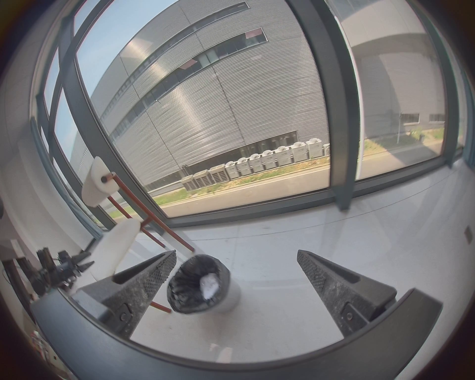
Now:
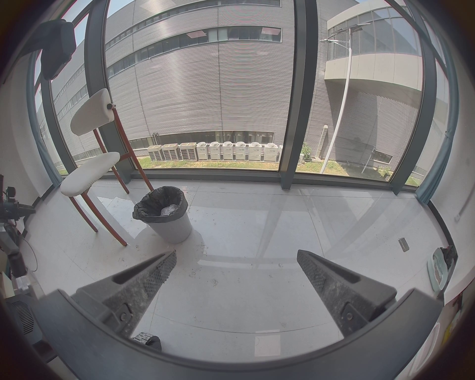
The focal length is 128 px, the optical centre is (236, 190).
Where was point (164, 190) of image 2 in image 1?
[197, 259]
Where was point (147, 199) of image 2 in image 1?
[181, 274]
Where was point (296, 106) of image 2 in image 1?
[337, 103]
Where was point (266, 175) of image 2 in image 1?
[316, 198]
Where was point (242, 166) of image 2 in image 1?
[283, 194]
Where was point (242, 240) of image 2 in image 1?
[305, 299]
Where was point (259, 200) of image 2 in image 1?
[316, 235]
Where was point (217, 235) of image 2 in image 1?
[272, 296]
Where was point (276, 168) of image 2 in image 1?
[325, 185]
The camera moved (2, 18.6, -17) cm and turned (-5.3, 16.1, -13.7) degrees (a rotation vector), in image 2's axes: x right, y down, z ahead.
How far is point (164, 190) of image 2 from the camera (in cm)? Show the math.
Same point in image 1: (197, 259)
Lens distortion: too large to triangulate
Estimated depth ≈ 60.6 cm
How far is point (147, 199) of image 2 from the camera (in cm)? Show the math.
Same point in image 1: (181, 274)
Lens distortion: too large to triangulate
Estimated depth ≈ 55.6 cm
